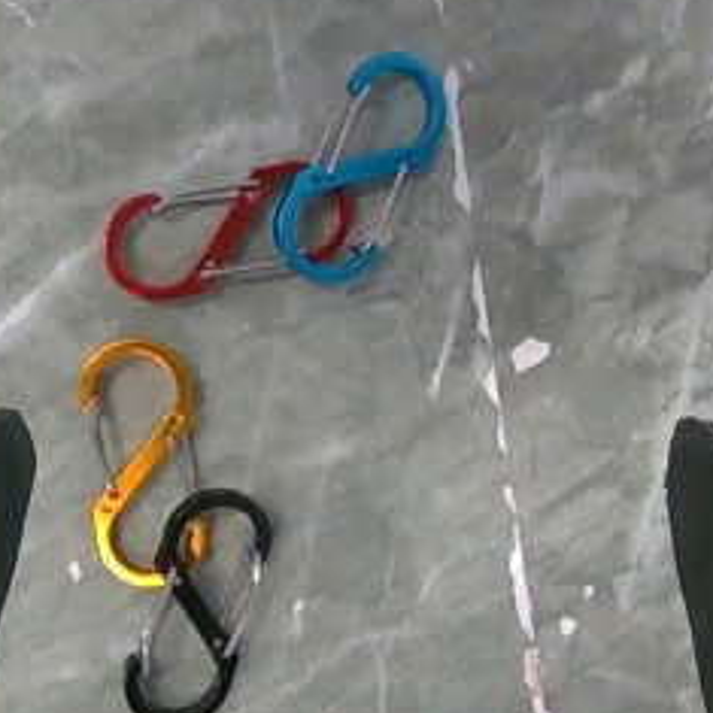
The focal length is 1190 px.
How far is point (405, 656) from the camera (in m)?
0.254
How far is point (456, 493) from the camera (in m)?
0.256
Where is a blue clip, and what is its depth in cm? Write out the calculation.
Location: (323, 174)
Edges: (302, 275), (423, 61)
Size in the image = √((423 - 302)² + (275 - 61)²) = 246 px
True size ≈ 5.2 cm
Distance from the camera = focal length × true size / size in the image = 1190 × 5.2 / 246 = 25.2 cm
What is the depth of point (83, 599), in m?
0.245
